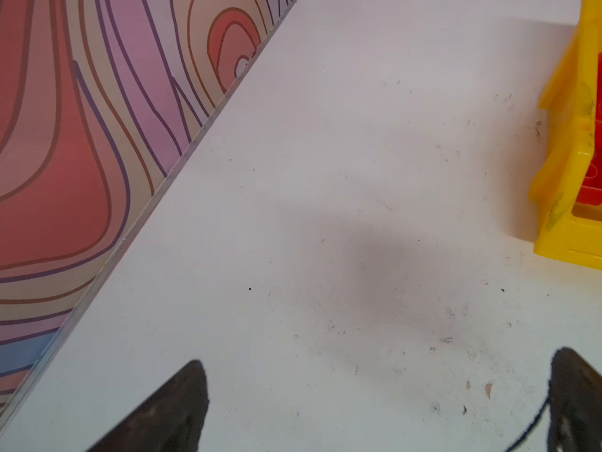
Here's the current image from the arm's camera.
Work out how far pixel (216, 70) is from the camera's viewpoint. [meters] It's roughly 0.398 meters from the lens.
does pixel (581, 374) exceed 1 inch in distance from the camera Yes.
